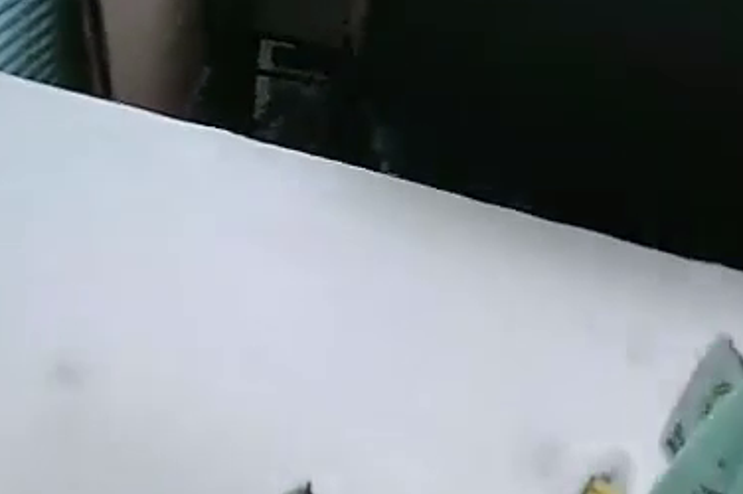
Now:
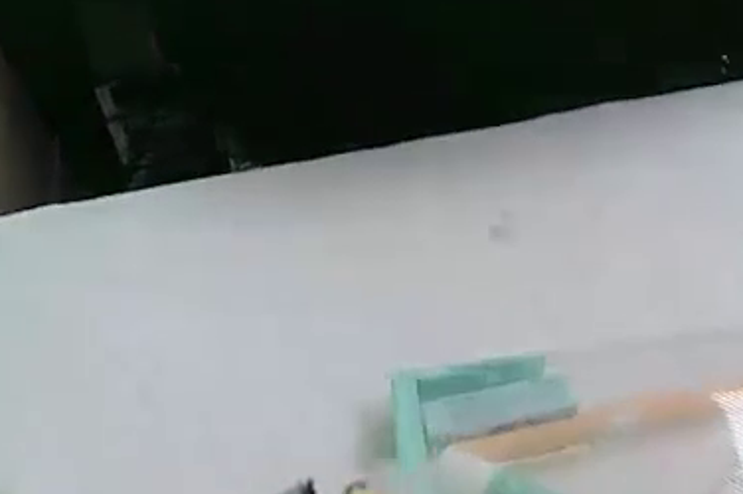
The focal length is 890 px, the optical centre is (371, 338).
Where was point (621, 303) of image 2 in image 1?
hidden
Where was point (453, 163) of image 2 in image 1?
[605, 257]
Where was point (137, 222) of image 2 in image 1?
[287, 177]
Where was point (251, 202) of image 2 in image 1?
[401, 207]
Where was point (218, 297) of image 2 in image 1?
[336, 281]
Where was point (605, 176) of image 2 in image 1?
out of view
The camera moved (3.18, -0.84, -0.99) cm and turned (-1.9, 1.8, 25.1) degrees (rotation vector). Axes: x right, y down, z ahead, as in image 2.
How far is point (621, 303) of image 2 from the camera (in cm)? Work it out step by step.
Same point in image 1: hidden, so can't triangulate
Depth by eye ≈ 37.9 cm
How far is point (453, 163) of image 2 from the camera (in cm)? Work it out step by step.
Same point in image 1: (605, 257)
Lens distortion: small
Without the rotation = (605, 257) rotated by (1.9, -1.8, -25.1) degrees = (515, 143)
Parallax in x = 515 − 453 = 62 px
Pixels from centre = 515 − 371 = 144 px
Depth = (focal length × move right − pixels from centre × move ahead) / parallax = (890 × 3.18 − 144 × (-0.99)) / 62 = (2830.2 − (-142.56)) / 62 = 2972.76 / 62 = 47.9 cm
